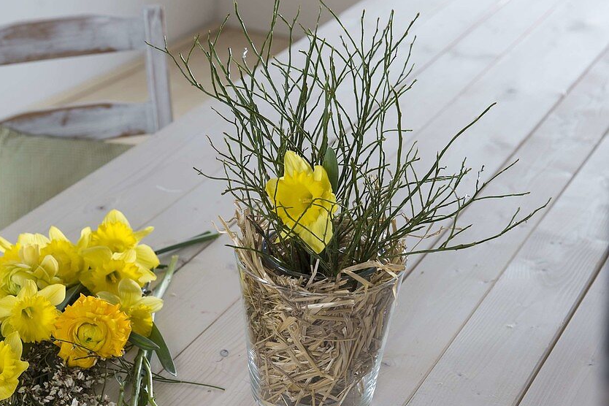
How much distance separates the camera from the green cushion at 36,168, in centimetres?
About 226 centimetres
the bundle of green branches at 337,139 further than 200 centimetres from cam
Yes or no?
No
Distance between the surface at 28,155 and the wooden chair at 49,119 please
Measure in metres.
About 0.08 metres
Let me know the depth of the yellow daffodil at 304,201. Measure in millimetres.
About 1282 millimetres
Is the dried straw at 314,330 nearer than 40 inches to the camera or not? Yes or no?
No
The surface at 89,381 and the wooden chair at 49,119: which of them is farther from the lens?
The wooden chair at 49,119
